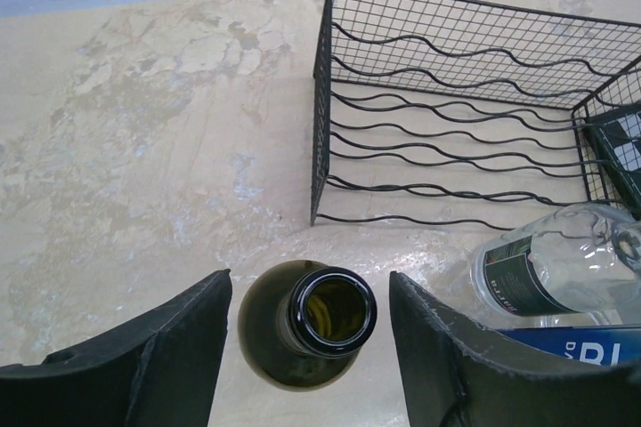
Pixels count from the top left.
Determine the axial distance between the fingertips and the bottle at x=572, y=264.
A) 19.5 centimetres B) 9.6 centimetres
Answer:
B
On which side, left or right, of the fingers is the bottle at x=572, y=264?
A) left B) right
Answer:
B
